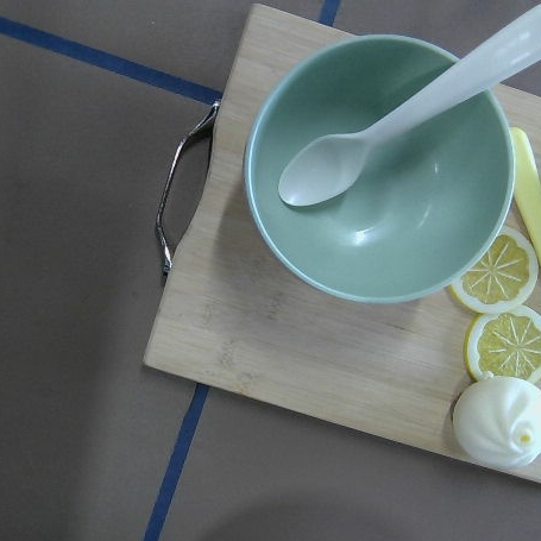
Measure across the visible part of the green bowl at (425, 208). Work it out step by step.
Real span ~ 13.5 cm
Opposite edges: (288, 76), (471, 265)
Span in the image = sqrt((471 - 288)**2 + (265 - 76)**2) = 263 px
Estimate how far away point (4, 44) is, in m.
0.35
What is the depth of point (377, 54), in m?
0.28
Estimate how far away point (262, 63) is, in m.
0.34
